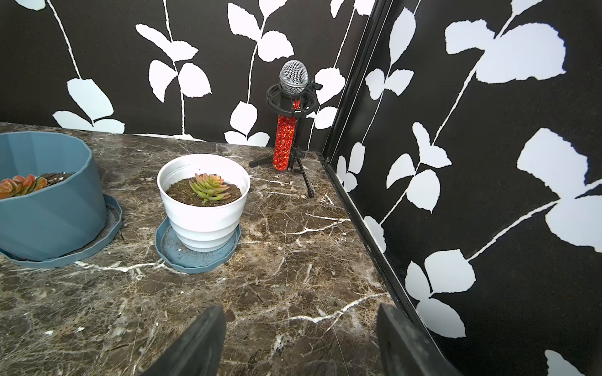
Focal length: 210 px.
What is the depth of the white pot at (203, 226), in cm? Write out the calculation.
Actual size ≈ 15.0 cm
Edge pixels: (194, 154), (223, 244)
Size in the image = √((223 - 194)² + (244 - 154)²) = 95 px
Distance = focal length × actual size / size in the image = 210 × 15.0 / 95 = 33.2 cm
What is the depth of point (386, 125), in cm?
53.7
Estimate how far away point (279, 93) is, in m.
0.40
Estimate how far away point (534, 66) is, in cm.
28.5
